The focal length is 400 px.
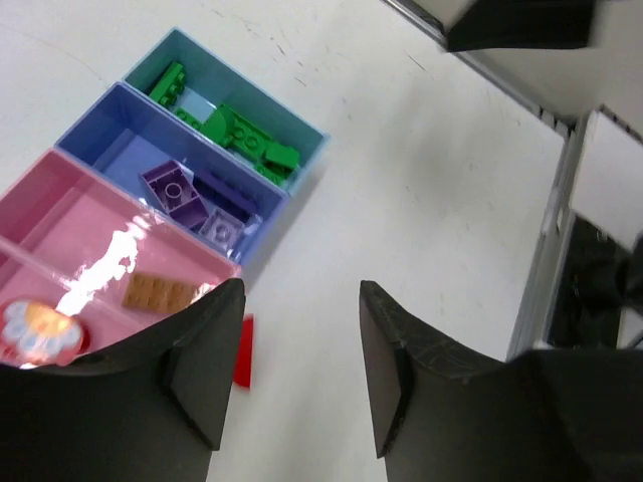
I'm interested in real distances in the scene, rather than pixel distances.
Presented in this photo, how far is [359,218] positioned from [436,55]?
279 millimetres

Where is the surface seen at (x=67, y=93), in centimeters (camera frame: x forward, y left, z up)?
(36.9, 23.3, 14.3)

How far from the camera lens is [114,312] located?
0.329 metres

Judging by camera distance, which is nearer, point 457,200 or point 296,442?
point 296,442

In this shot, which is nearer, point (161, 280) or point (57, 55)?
point (161, 280)

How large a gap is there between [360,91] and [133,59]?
0.836 ft

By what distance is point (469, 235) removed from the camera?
484 mm

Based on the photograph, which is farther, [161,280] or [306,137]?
[306,137]

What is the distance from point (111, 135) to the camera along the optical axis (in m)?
0.354

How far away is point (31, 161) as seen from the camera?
0.345 meters

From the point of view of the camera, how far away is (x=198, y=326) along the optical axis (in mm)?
97

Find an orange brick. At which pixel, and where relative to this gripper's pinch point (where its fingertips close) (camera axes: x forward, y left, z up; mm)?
(161, 293), offset (192, 127, -26)

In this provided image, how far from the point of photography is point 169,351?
0.266 feet

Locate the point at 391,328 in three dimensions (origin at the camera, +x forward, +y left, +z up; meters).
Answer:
(0.095, -0.019, -0.020)

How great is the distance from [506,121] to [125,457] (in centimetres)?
61.4

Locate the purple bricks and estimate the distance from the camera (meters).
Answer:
(191, 196), 0.346 meters

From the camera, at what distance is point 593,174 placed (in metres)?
0.581

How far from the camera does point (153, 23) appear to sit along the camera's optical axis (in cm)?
41.4

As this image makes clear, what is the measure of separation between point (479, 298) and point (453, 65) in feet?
1.064
